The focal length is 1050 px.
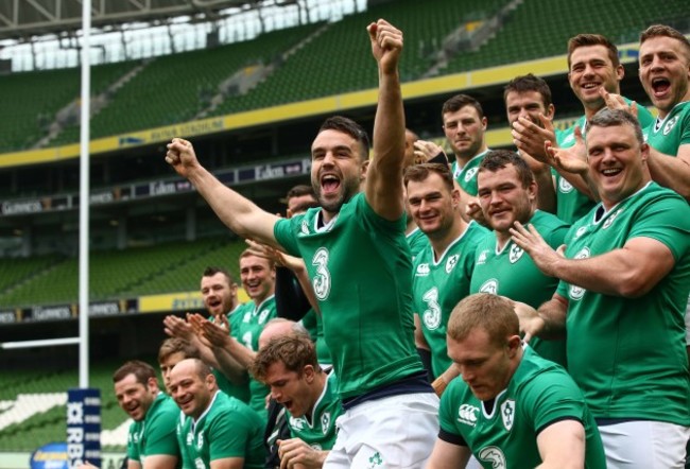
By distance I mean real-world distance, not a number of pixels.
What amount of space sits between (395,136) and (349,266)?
675mm

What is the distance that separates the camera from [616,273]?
3.71 m

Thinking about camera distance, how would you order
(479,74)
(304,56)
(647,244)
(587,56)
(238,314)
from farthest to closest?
(304,56) > (479,74) > (238,314) > (587,56) > (647,244)

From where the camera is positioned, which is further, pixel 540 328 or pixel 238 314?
pixel 238 314

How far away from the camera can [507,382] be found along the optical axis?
12.0 ft

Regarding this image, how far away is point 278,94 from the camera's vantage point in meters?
27.6

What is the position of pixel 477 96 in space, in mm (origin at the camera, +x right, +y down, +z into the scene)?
(3091, -3240, 24516)

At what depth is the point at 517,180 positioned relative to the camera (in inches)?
189

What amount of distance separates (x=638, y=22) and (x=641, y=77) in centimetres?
1880

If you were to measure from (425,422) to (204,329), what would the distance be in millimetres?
2513

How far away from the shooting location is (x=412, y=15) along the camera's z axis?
29156 mm

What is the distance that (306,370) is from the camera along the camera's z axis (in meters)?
5.13

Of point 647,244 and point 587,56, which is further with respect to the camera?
point 587,56

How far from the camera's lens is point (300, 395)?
5.17m

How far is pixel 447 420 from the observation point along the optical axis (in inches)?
153

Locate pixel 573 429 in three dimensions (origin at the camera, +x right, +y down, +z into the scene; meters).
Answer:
(0.73, 0.62, 3.35)

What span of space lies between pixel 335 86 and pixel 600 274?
2288 centimetres

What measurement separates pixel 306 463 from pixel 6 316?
25.8m

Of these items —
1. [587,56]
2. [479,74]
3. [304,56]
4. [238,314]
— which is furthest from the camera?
[304,56]

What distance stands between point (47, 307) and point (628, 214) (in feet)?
84.8

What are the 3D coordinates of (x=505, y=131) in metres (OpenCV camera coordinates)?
(3.49, -2.25, 22.75)

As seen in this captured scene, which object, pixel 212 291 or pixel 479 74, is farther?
pixel 479 74

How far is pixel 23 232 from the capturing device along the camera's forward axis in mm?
33656
